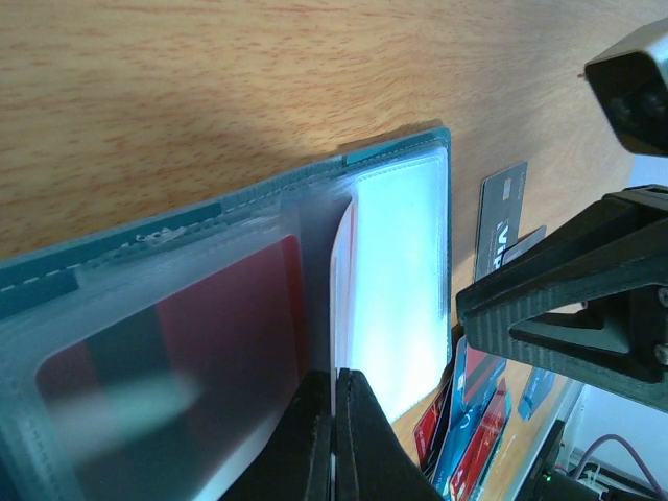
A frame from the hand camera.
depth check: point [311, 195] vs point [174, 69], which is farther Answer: point [311, 195]
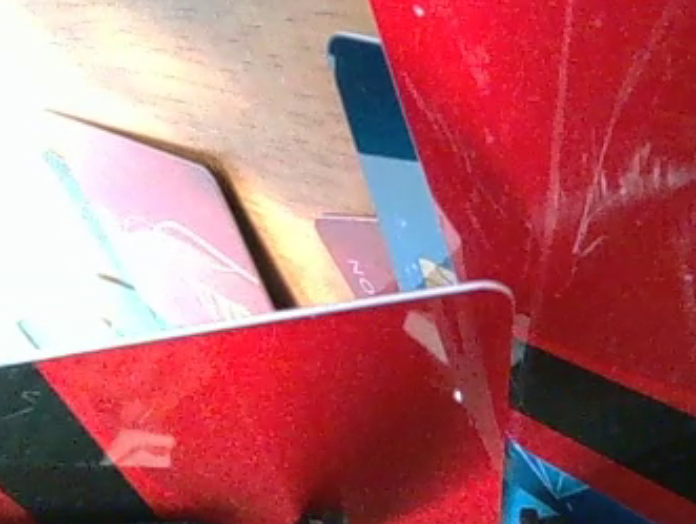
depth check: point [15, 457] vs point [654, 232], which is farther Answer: point [15, 457]
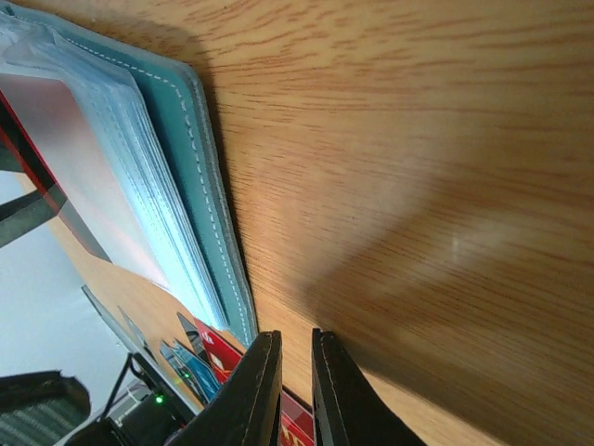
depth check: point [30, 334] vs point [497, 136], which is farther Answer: point [30, 334]
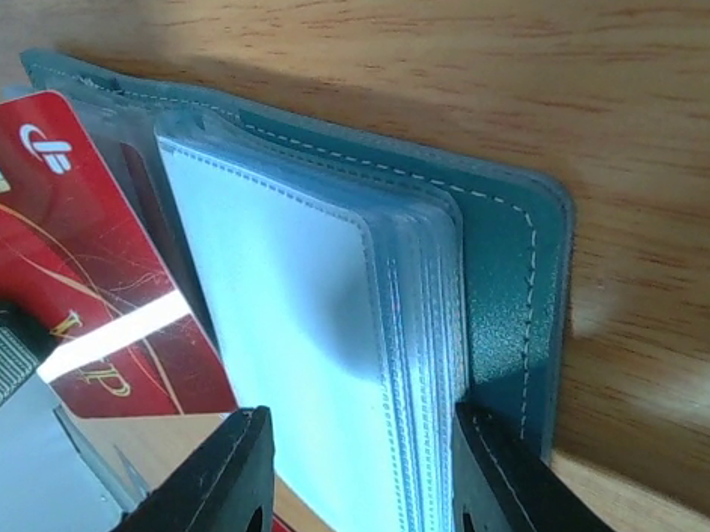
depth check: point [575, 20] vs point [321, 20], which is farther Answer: point [321, 20]
